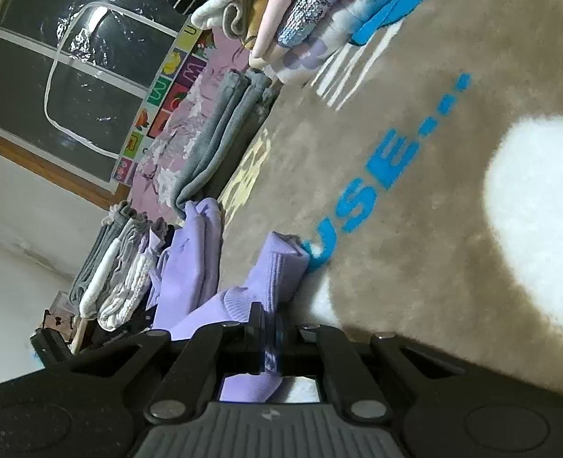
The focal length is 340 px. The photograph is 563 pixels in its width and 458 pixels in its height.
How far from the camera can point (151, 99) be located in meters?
1.648

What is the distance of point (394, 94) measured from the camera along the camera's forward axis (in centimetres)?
16.1

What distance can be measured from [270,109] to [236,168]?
101mm

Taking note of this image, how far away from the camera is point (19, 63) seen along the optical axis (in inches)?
56.79

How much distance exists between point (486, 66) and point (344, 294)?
108 millimetres

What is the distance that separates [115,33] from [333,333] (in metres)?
1.952

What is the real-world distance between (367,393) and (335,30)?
29.8cm

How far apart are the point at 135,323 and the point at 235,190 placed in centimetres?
42.3

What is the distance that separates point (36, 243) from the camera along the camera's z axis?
2052 mm

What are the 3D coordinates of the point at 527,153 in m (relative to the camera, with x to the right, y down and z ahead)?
(0.071, -0.021, 0.078)

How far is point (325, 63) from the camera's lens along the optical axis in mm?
305

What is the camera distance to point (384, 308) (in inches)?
4.34

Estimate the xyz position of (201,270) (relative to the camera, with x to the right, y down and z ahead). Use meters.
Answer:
(-0.075, 0.039, 0.316)

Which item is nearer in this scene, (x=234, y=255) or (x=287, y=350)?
(x=287, y=350)

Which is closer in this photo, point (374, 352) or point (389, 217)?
point (374, 352)

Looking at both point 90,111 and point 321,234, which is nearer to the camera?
point 321,234

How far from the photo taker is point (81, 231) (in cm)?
203.9

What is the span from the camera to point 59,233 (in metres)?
2.029

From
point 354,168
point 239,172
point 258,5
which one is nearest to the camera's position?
point 354,168

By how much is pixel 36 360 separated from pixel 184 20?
6.931 feet

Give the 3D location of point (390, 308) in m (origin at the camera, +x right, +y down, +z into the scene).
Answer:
(0.036, 0.026, 0.107)

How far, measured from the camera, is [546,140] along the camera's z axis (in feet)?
0.236

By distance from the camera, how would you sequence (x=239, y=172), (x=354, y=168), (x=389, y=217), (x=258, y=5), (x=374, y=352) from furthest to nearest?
(x=239, y=172), (x=258, y=5), (x=354, y=168), (x=389, y=217), (x=374, y=352)
